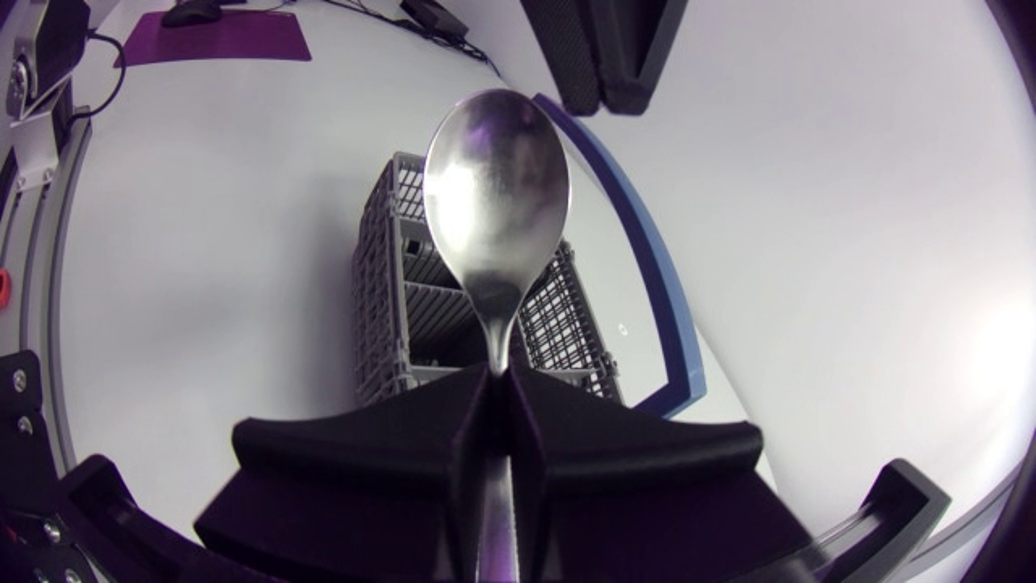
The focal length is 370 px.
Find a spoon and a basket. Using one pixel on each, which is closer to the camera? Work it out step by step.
Spoon: at (494, 164), depth ≈ 10.5 cm
Basket: at (418, 332), depth ≈ 25.7 cm
Depths: 10.5 < 25.7
Closer: spoon
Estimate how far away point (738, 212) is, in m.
0.591
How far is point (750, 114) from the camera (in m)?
0.530
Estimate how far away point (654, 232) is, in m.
0.155
